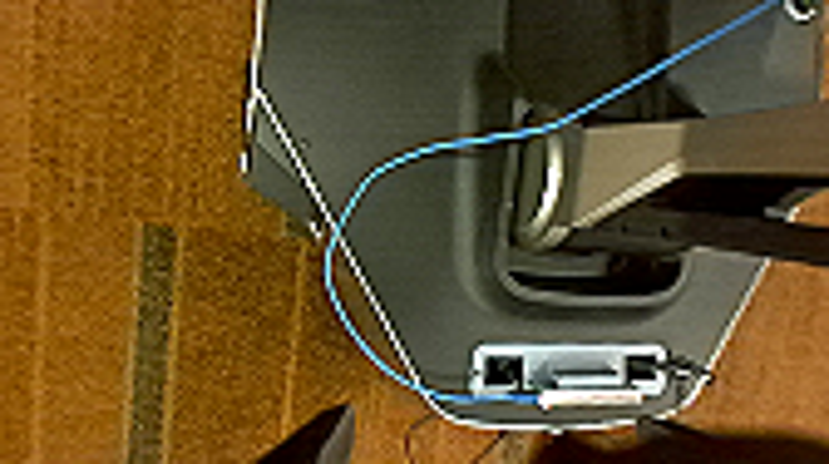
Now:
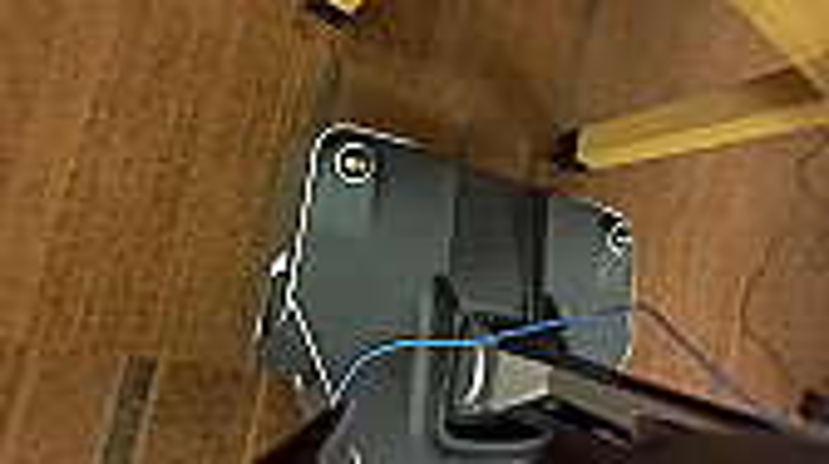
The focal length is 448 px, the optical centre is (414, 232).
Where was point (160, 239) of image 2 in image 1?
[152, 84]
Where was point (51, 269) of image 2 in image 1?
[38, 126]
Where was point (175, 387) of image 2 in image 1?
[201, 258]
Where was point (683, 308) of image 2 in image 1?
out of view
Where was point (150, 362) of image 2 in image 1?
[169, 230]
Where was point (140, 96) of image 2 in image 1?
out of view
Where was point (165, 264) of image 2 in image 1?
[163, 113]
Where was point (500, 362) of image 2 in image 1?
[587, 146]
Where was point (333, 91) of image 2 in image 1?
out of view
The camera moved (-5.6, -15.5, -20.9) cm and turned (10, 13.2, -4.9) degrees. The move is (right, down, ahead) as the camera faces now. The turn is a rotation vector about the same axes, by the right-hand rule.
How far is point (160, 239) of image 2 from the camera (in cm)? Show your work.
Same point in image 1: (152, 84)
Lens distortion: small
Without the rotation = (152, 84) rotated by (-10, -13.2, 4.9) degrees = (21, 120)
Disparity in x = 21 - 160 = -139 px
Pixels from centre = 21 - 414 = -393 px
Depth = (focal length × move right - pixels from centre × move ahead) / disparity = (448 × (-5.6) - (-393) × (-20.9)) / (-139) = (-2508.8 - 8213.7) / (-139) = -10722.5 / (-139) = 77.1 cm
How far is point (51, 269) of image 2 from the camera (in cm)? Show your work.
Same point in image 1: (38, 126)
Lens distortion: small
Without the rotation = (38, 126) rotated by (-10, -13.2, 4.9) degrees = (-152, 146)
Disparity in x = -152 - 51 = -203 px
Pixels from centre = -152 - 414 = -566 px
Depth = (focal length × move right - pixels from centre × move ahead) / disparity = (448 × (-5.6) - (-566) × (-20.9)) / (-203) = (-2508.8 - 11829.4) / (-203) = -14338.2 / (-203) = 70.6 cm
